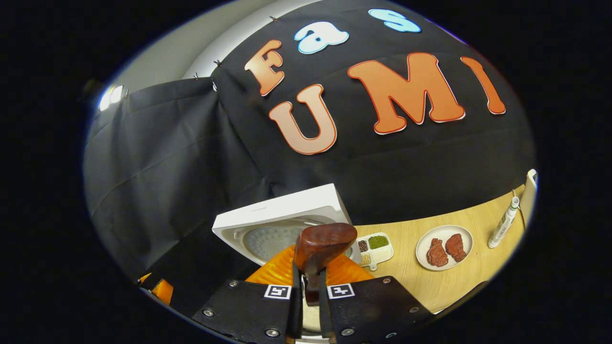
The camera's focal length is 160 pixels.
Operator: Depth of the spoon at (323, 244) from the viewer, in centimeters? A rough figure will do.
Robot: 7 centimeters
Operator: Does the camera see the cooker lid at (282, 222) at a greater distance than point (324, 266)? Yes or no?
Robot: Yes
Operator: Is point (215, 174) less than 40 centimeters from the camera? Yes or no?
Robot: No
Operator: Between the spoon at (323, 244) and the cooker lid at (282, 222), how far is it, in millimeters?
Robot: 131 millimeters
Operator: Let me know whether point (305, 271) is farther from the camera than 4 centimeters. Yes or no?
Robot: Yes
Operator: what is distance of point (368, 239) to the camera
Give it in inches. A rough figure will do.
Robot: 20 inches
